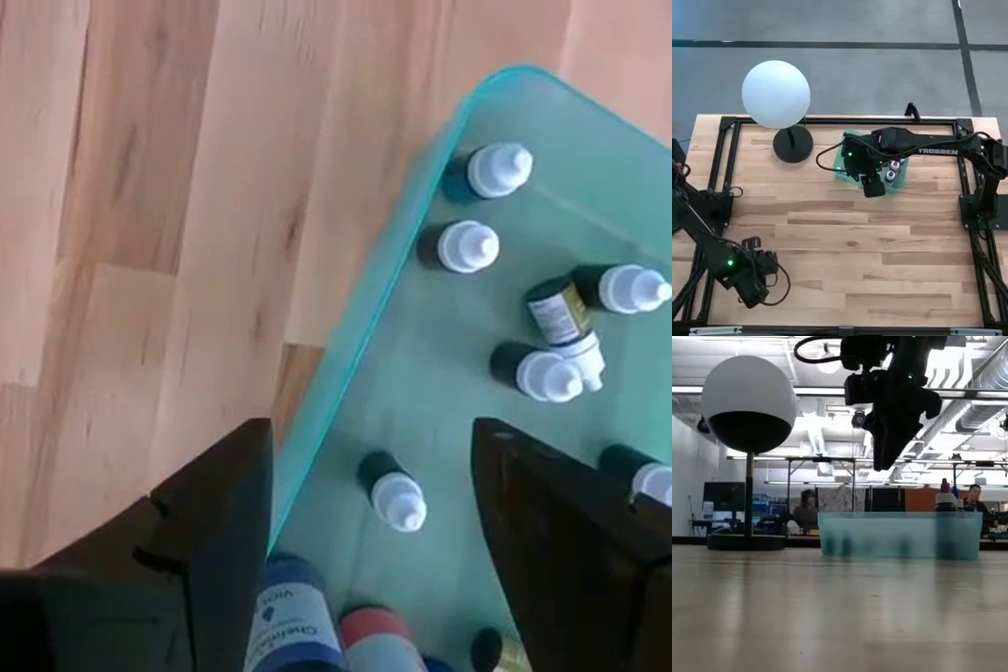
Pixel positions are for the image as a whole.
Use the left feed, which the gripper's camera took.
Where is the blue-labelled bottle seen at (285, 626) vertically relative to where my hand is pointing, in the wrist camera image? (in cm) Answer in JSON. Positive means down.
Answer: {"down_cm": 11}
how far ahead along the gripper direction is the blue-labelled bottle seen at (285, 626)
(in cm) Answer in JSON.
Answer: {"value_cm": 6}
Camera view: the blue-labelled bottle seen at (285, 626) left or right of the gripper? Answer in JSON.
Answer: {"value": "left"}
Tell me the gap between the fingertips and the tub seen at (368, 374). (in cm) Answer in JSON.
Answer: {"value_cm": 14}
